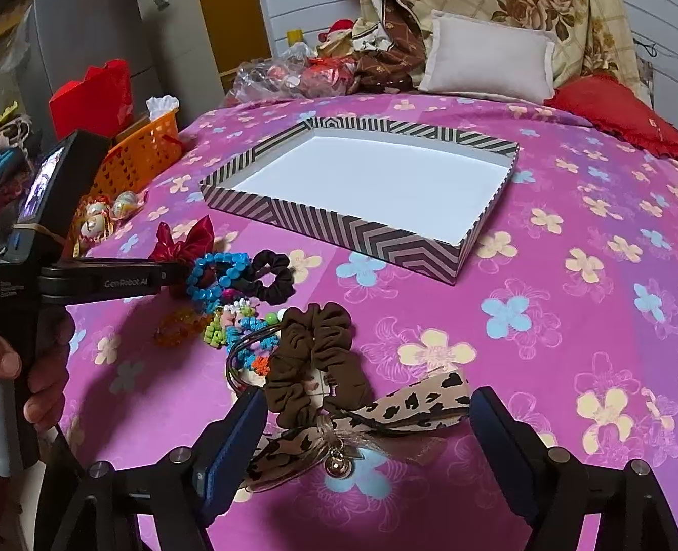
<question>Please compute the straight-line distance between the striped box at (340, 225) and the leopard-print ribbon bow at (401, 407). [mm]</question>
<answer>~155 millimeters</answer>
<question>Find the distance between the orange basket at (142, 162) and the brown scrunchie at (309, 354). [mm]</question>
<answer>~621 millimeters</answer>
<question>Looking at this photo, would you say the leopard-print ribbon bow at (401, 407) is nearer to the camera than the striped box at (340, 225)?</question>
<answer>yep</answer>
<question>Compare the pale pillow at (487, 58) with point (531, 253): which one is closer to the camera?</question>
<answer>point (531, 253)</answer>
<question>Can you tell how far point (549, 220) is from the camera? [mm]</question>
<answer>~253 millimeters</answer>
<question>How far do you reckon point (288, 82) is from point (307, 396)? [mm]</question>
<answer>~1075 millimeters</answer>
